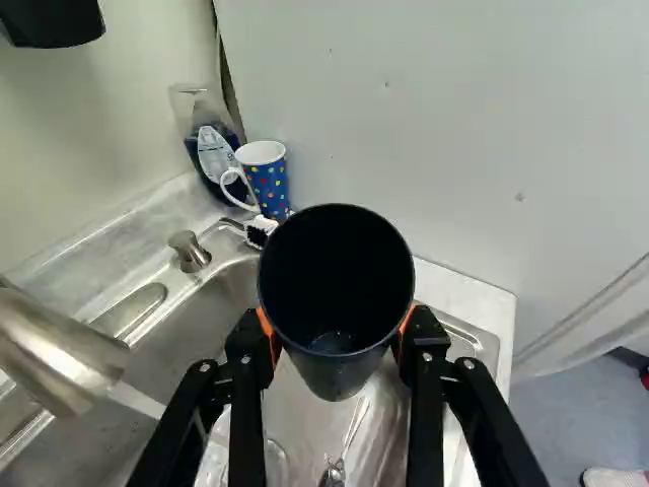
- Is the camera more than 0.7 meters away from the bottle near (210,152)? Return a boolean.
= false
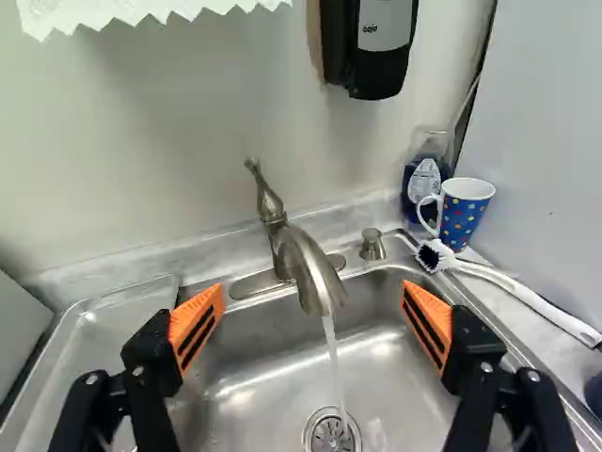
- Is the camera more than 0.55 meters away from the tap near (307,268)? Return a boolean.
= false
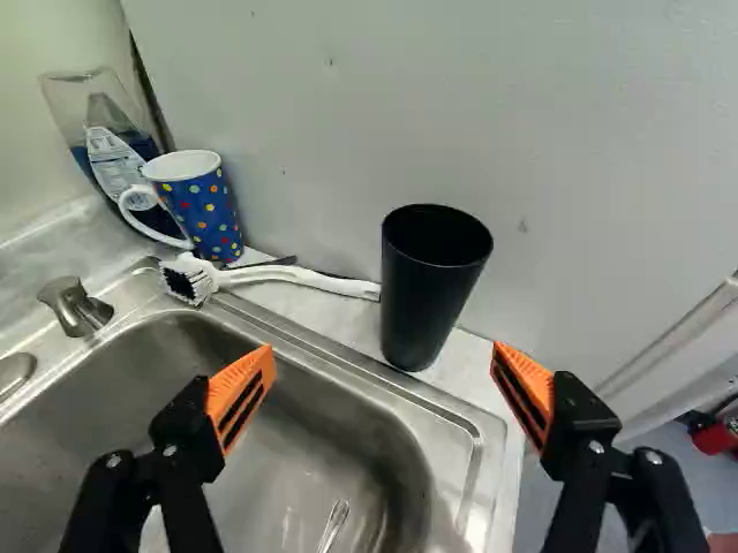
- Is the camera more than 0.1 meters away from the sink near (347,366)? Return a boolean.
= true
